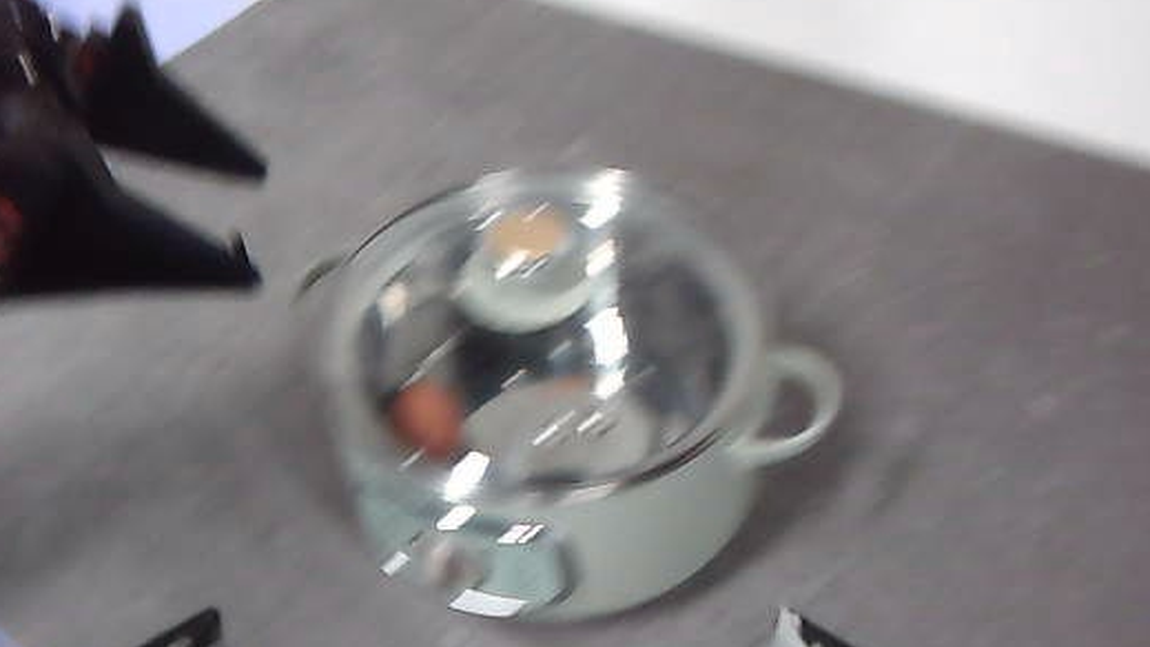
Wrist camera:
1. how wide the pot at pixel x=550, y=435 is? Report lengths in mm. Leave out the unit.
238
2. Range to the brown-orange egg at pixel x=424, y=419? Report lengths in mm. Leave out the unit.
610
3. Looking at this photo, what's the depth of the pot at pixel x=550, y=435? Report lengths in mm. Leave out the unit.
621
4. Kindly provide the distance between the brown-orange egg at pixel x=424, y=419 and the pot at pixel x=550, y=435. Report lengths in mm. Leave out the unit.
79
